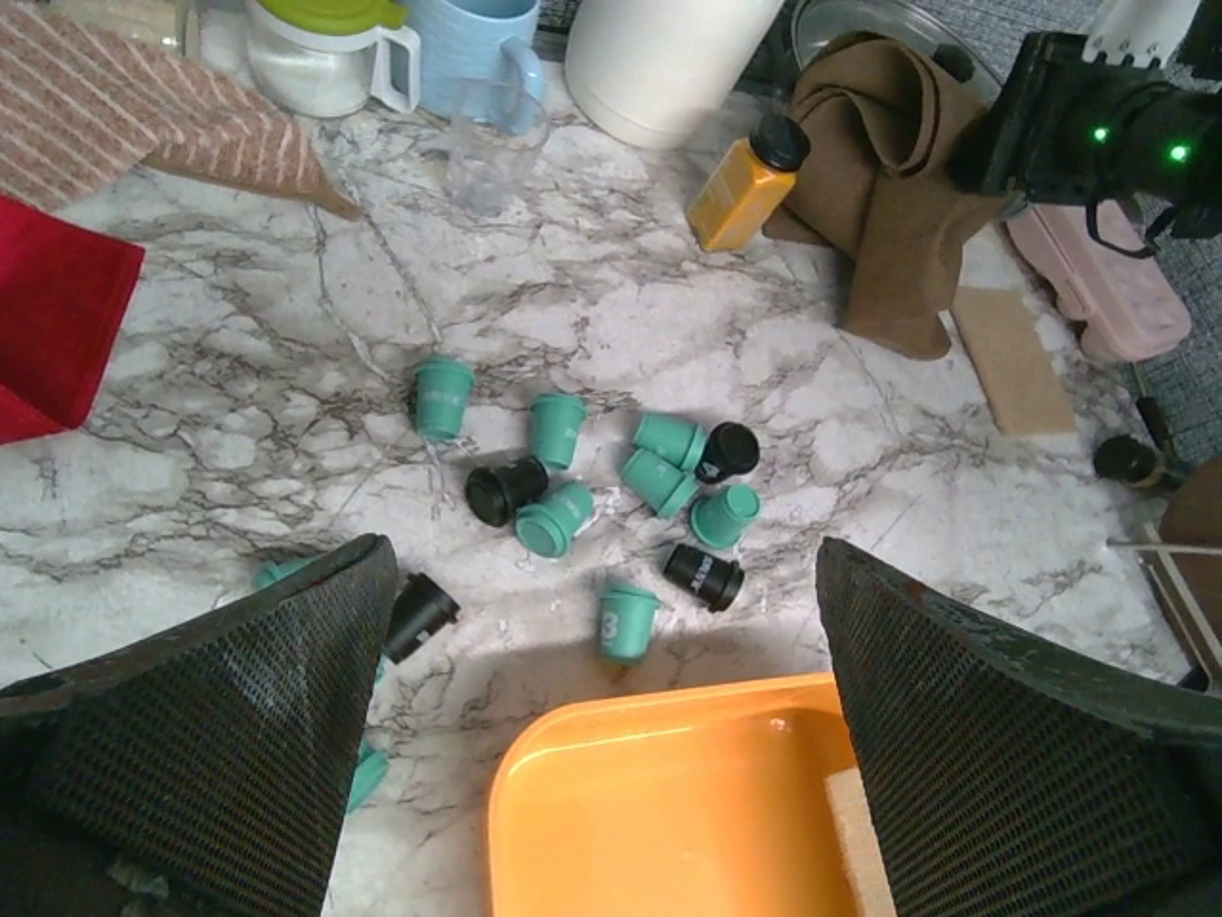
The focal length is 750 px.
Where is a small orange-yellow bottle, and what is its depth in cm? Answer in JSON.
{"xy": [753, 180], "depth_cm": 52.9}
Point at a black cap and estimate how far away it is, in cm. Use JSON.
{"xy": [778, 138], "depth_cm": 51.6}
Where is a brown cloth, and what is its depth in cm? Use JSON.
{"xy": [884, 115], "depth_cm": 52.3}
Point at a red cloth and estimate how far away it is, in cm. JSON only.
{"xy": [65, 276], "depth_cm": 40.3}
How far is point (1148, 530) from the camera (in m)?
0.629
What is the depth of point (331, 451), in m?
0.424
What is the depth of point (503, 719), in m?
0.402
